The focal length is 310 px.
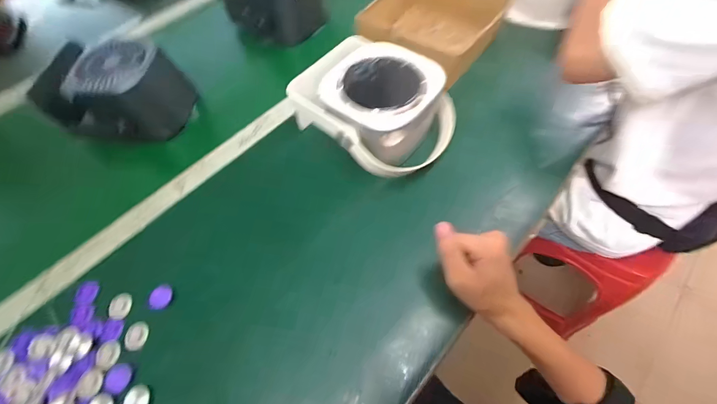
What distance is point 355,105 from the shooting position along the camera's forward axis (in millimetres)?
399

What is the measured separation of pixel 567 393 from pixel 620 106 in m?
0.40

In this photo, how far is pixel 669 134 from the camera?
0.43m

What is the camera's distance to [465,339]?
1.15 meters

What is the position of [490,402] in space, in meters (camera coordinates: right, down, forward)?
(0.444, 0.677, 1.056)

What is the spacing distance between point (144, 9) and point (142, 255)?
0.81 m

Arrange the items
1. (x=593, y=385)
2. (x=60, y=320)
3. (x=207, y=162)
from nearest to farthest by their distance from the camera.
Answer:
(x=593, y=385)
(x=60, y=320)
(x=207, y=162)

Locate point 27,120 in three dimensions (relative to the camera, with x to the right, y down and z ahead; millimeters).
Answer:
(-679, -168, 642)

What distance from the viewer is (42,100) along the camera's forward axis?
0.49 metres

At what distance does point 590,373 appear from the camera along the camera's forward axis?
0.31m

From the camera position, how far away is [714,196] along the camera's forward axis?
0.49 meters

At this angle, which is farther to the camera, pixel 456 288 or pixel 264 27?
pixel 264 27

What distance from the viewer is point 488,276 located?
0.30m

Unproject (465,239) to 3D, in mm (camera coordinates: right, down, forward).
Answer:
(106, 37, 309)

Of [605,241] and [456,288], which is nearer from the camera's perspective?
[456,288]

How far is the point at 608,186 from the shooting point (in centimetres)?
51.9

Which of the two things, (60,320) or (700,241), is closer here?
(60,320)

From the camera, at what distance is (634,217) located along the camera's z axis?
1.784 feet

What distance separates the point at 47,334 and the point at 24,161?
21.62 inches

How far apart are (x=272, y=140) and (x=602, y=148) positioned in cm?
52.3

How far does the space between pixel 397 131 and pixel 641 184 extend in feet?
1.37

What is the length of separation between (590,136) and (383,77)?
12.60 inches

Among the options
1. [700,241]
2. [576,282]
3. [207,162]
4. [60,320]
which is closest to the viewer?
[60,320]
